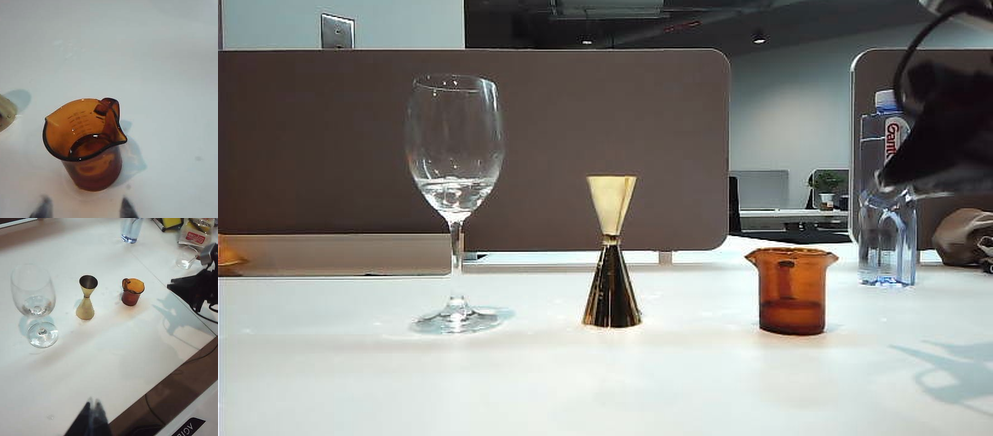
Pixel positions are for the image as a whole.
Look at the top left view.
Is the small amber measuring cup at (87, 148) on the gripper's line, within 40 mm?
nope
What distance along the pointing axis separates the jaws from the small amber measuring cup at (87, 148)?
The small amber measuring cup at (87, 148): 114 mm.
